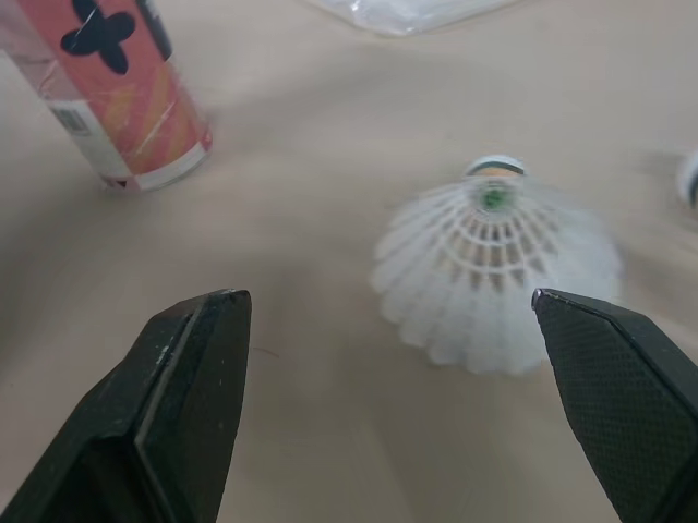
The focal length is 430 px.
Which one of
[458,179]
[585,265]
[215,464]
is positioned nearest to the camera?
[215,464]

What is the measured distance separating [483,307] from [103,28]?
20.0 centimetres

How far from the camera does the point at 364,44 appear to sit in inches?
11.90

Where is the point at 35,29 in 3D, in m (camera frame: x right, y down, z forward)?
(-0.130, -0.096, 0.175)

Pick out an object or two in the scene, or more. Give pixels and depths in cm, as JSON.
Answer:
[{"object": "shuttlecock", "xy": [497, 272], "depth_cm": 14.6}]

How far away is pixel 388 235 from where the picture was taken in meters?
0.174

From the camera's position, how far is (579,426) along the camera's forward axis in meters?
0.081

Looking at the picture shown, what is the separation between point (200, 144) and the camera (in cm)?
24.3

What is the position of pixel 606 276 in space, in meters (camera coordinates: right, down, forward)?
(0.087, 0.005, 0.143)

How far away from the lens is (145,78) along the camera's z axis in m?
0.207

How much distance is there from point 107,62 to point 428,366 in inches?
7.63

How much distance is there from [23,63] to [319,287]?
0.160 metres

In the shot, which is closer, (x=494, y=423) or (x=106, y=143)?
(x=494, y=423)

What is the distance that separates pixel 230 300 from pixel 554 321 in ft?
0.229

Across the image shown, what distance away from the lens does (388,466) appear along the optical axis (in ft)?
0.360

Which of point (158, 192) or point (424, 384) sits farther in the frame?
point (158, 192)

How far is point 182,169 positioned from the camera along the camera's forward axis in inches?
9.40

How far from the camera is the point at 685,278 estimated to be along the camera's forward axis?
0.139 m
